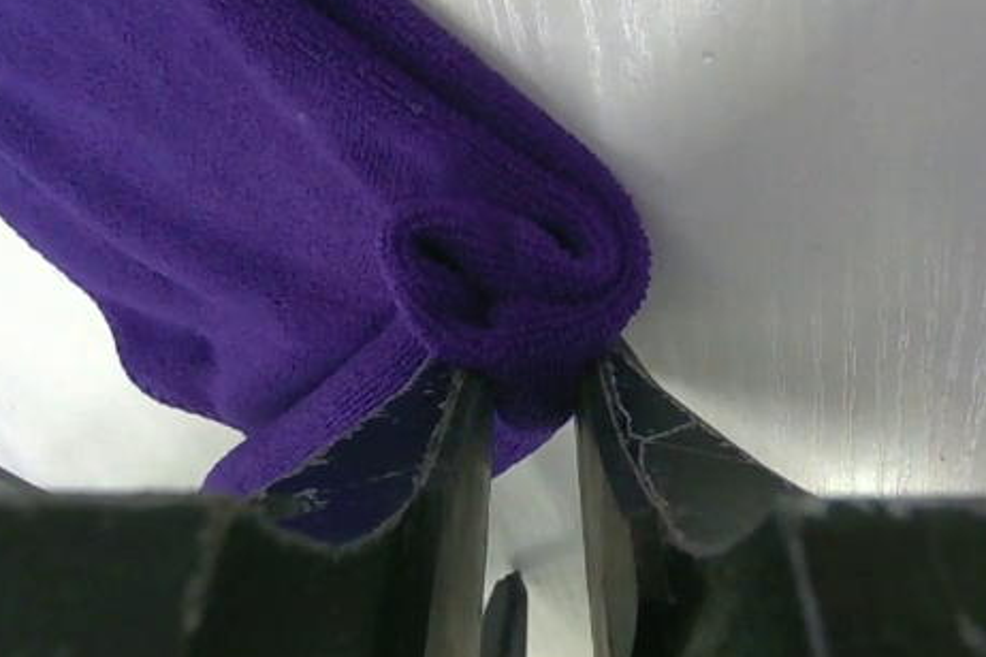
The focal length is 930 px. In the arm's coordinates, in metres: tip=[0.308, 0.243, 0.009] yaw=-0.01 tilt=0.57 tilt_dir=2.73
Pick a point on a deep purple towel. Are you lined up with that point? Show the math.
Deep purple towel: pixel (325, 216)
Spot straight below the gripper: (551, 307)
Offset right in the image ≈ -0.042 m
Offset up in the image ≈ 0.007 m
Image right, in the arm's axes = (cos(yaw), sin(yaw)) = (cos(-0.01), sin(-0.01)) = (1.000, -0.010)
Image up, in the arm's axes = (-sin(yaw), cos(yaw)) = (0.010, 1.000)
Move = offset right * image right + offset up * image up = -0.042 * (1.000, -0.010) + 0.007 * (0.010, 1.000) = (-0.042, 0.007) m
New position = tip + move = (0.308, 0.243) + (-0.042, 0.007) = (0.266, 0.250) m
Length of the move = sqrt((-0.042)^2 + 0.007^2) = 0.043 m
Lined up (within 0.02 m)? 0.043 >= 0.02, so no
